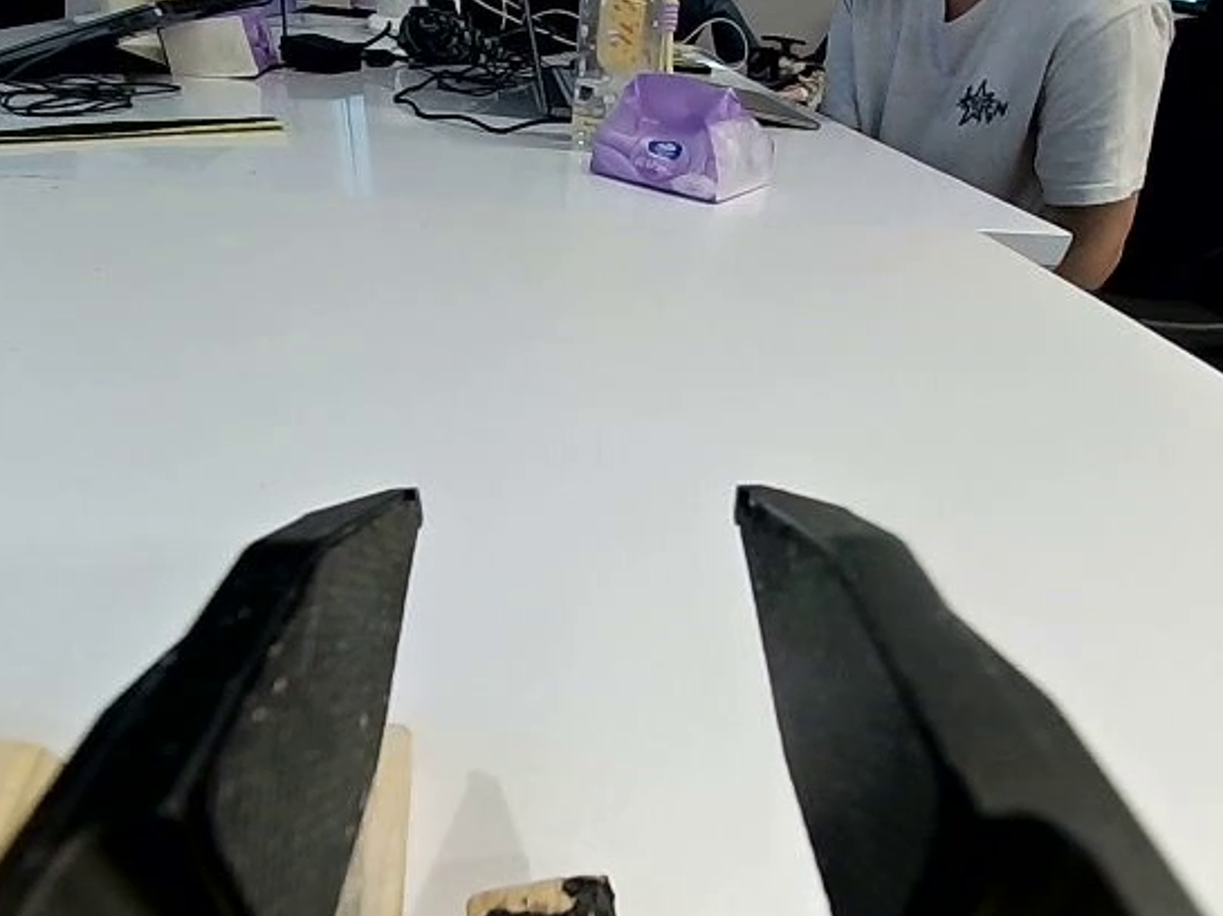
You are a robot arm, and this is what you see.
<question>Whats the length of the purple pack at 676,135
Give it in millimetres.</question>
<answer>~139 millimetres.</answer>
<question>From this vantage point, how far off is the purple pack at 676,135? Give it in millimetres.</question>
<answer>~521 millimetres.</answer>
